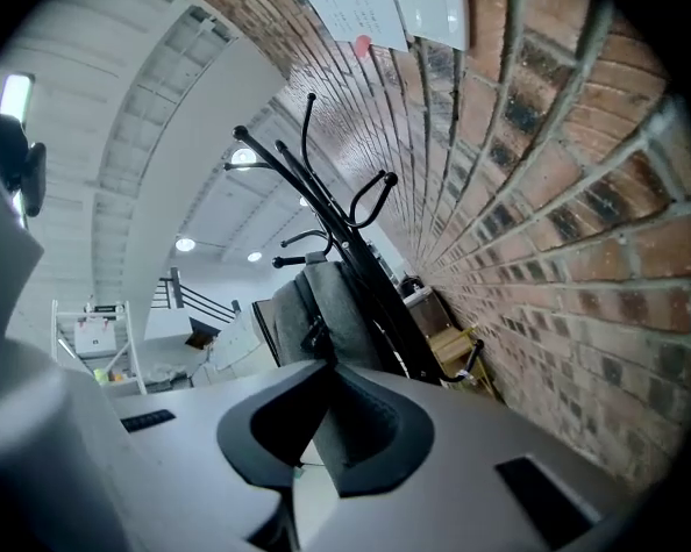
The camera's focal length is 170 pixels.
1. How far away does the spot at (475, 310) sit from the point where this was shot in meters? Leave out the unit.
0.830
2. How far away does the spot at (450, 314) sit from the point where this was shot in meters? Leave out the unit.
1.695
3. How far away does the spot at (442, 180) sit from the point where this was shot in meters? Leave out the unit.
0.375
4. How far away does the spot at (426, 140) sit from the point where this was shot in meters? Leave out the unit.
0.306
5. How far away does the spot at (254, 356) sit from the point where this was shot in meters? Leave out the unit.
1.515
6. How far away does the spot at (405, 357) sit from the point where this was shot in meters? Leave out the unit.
0.232
